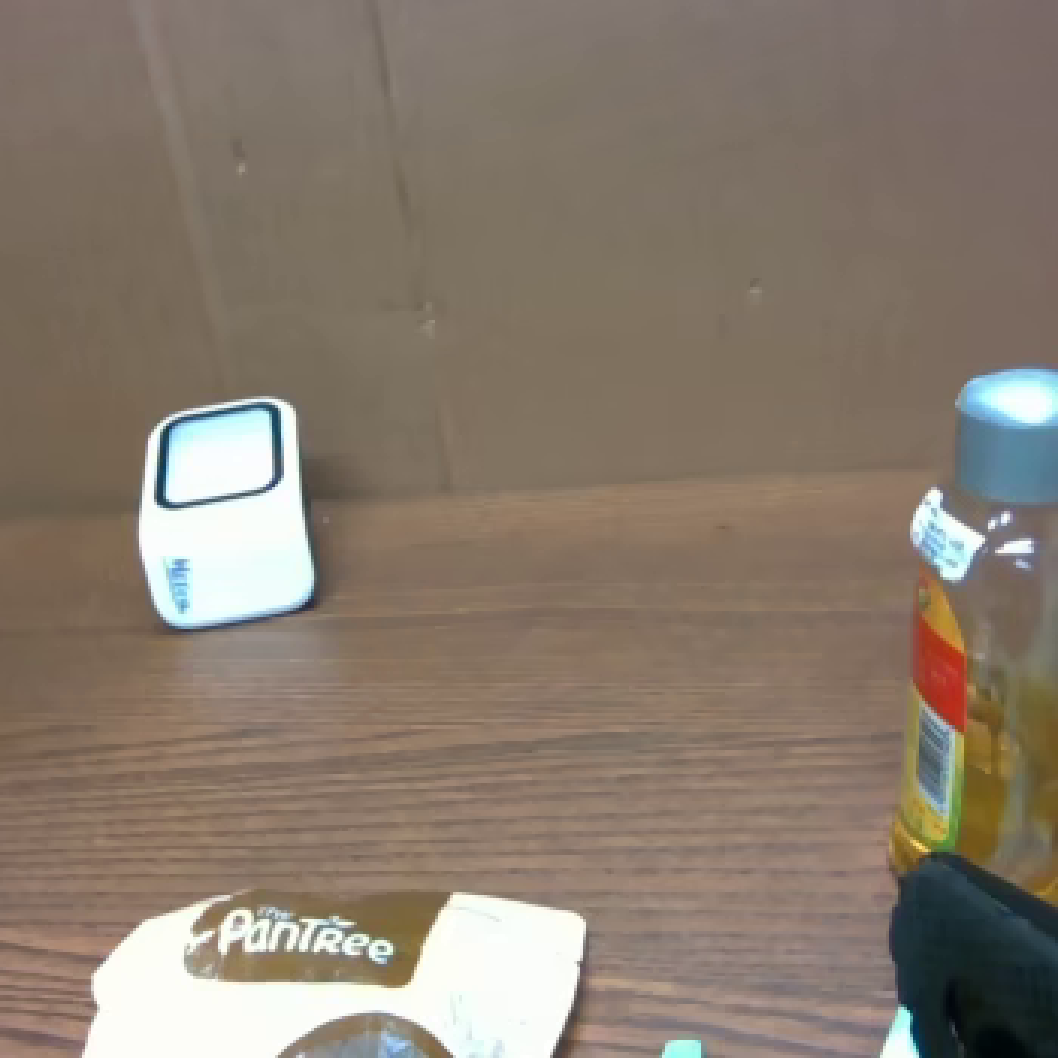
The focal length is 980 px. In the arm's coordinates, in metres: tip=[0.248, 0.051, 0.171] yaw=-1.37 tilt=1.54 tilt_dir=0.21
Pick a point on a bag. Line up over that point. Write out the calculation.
Bag: at (346, 974)
Where the gripper would land: below the image
Error right in the image: about -0.046 m
Error up in the image: about 0.116 m
Image right, in the arm's axes = (cos(yaw), sin(yaw)) = (cos(-1.37), sin(-1.37)) = (0.199, -0.980)
Image up, in the arm's axes = (-sin(yaw), cos(yaw)) = (0.980, 0.199)
Move = error right * image right + error up * image up = -0.046 * (0.199, -0.980) + 0.116 * (0.980, 0.199) = (0.105, 0.068) m
Target = tip + move = (0.248, 0.051) + (0.105, 0.068) = (0.353, 0.119) m
Length of the move = sqrt(0.105^2 + 0.068^2) = 0.125 m
Lined up already (within 0.02 m)? 0.125 >= 0.02, so no
